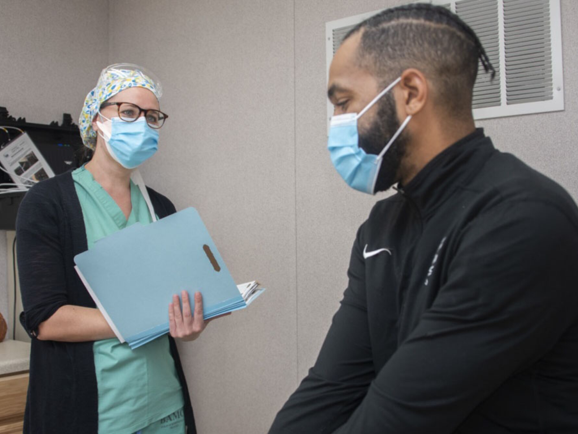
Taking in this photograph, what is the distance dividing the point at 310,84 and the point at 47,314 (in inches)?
47.8

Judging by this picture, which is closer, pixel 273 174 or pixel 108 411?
pixel 108 411

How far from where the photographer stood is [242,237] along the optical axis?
7.28ft

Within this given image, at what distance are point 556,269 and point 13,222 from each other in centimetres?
199

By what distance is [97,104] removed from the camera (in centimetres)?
158

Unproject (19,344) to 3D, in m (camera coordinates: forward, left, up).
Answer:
(2.05, 1.00, -0.47)

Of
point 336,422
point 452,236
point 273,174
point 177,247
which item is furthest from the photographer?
point 273,174

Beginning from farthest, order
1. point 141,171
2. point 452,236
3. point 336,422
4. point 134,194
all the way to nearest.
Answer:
point 141,171 > point 134,194 > point 336,422 > point 452,236

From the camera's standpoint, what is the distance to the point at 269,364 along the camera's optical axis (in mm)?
2143

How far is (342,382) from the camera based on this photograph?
91 cm

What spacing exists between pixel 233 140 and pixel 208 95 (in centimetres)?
24

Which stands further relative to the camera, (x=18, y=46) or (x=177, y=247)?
(x=18, y=46)

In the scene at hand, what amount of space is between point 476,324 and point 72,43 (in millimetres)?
2413

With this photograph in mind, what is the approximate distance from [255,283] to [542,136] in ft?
3.09

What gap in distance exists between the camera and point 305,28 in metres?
2.07

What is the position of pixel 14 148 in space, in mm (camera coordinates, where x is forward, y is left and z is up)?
(2183, 1086, 269)

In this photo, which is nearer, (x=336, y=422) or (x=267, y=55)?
(x=336, y=422)

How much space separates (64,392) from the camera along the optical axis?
1.39 m

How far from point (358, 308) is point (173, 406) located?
32.5 inches

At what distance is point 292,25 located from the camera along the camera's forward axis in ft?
6.91

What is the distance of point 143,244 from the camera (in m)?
1.38

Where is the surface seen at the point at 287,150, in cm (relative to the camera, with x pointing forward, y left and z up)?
(211, 1, 26)

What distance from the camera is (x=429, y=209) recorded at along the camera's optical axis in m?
0.83
